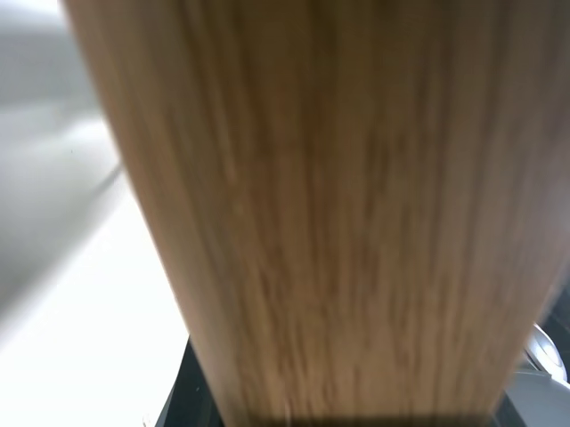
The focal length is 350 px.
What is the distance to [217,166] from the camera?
4.4cm

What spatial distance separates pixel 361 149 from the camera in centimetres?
4.2

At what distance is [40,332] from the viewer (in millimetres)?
187

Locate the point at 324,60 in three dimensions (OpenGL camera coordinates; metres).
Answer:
(0.004, 0.017, -0.038)

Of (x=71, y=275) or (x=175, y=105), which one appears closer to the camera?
(x=175, y=105)

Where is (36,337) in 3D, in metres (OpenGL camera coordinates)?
(-0.132, -0.065, -0.184)

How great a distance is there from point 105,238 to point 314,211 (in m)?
0.240

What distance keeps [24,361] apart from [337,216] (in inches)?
8.15

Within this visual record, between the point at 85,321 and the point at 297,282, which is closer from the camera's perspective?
the point at 297,282

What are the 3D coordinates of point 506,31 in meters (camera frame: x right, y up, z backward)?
(0.024, 0.020, -0.037)

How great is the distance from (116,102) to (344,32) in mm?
27

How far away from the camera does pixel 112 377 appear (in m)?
0.224

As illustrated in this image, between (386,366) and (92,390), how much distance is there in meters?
0.220

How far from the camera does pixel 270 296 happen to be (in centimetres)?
5.2

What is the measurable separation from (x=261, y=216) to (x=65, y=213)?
0.719ft

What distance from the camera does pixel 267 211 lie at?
0.151ft

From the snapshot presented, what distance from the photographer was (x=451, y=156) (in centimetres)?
4.2

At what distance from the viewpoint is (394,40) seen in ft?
0.123

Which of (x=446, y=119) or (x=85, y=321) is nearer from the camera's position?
(x=446, y=119)

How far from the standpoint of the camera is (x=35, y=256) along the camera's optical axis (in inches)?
7.60
